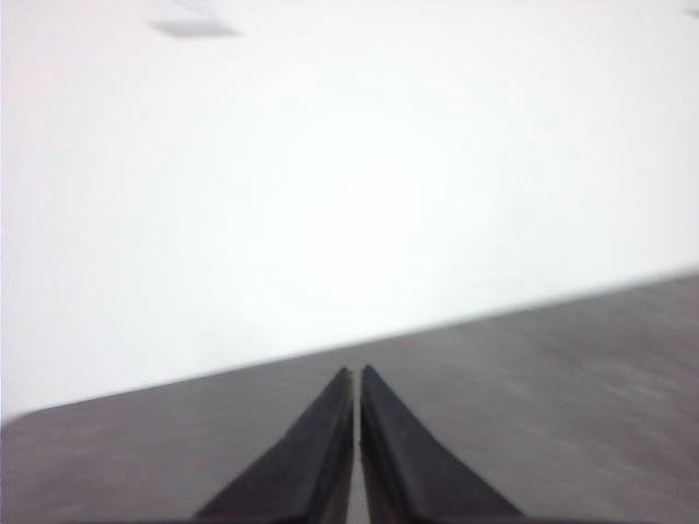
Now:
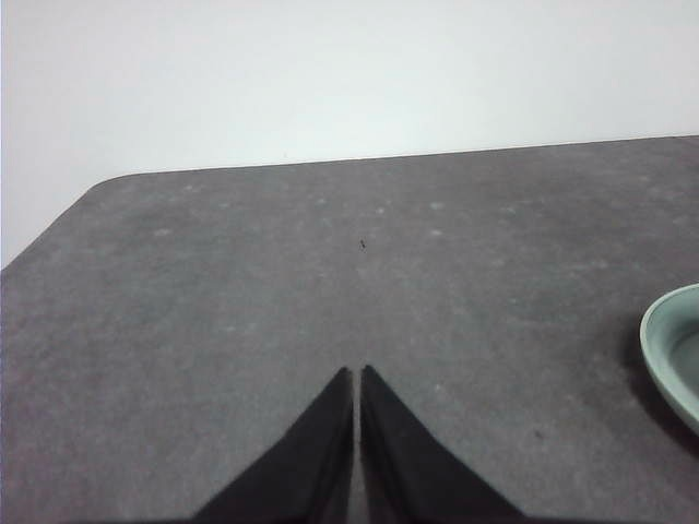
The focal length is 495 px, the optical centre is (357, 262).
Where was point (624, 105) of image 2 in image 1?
[459, 292]
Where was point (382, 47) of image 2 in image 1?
[246, 275]
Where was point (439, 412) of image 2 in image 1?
out of view
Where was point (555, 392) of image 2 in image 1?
out of view
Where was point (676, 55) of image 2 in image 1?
[492, 251]
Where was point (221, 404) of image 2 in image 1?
out of view
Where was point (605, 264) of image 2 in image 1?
hidden
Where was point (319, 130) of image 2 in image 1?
[192, 351]
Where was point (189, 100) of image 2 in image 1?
[53, 345]
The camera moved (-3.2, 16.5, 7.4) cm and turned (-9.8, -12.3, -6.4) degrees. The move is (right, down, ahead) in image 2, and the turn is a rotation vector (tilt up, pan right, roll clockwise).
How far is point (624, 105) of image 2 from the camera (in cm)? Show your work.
Same point in image 1: (459, 292)
Lens distortion: small
Without the rotation = (459, 292) rotated by (9.8, 12.3, 6.4) degrees = (578, 224)
Shift in y = 224 − 105 = 119 px
Pixels from centre = 224 − 262 = -38 px
Depth = (focal length × move down − pixels from centre × move ahead) ÷ shift = (495 × 16.5 − (-38) × 7.4) ÷ 119 = (8167.5 − (-281.2)) ÷ 119 = 8448.7 ÷ 119 = 71.0 cm
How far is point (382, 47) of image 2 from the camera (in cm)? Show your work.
Same point in image 1: (246, 275)
Lens distortion: small
Without the rotation = (246, 275) rotated by (9.8, 12.3, 6.4) degrees = (357, 184)
Shift in y = 184 − 47 = 137 px
Pixels from centre = 184 − 262 = -78 px
Depth = (focal length × move down − pixels from centre × move ahead) ÷ shift = (495 × 16.5 − (-78) × 7.4) ÷ 137 = (8167.5 − (-577.2)) ÷ 137 = 8744.7 ÷ 137 = 63.8 cm
